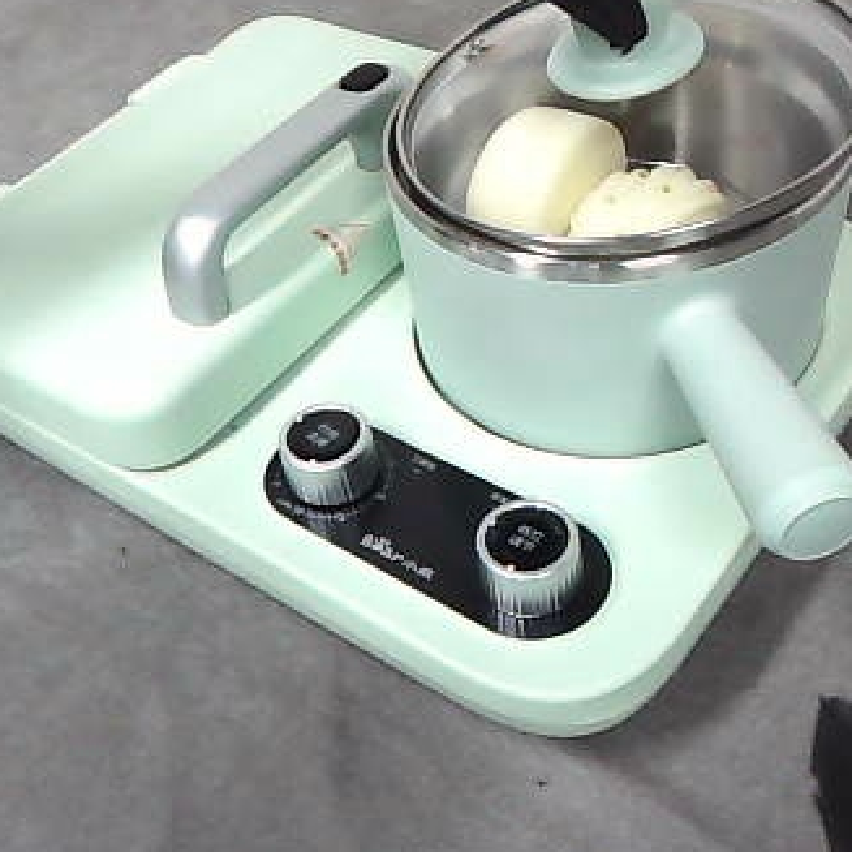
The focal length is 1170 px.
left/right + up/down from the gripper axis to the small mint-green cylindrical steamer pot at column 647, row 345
In the gripper's own frame, pointing the fingers straight at the small mint-green cylindrical steamer pot at column 647, row 345 calls for a shift of 8.3 cm right and 2.7 cm down.

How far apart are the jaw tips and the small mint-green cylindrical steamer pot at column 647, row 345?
The fingertips are 26.4 cm from the small mint-green cylindrical steamer pot at column 647, row 345.

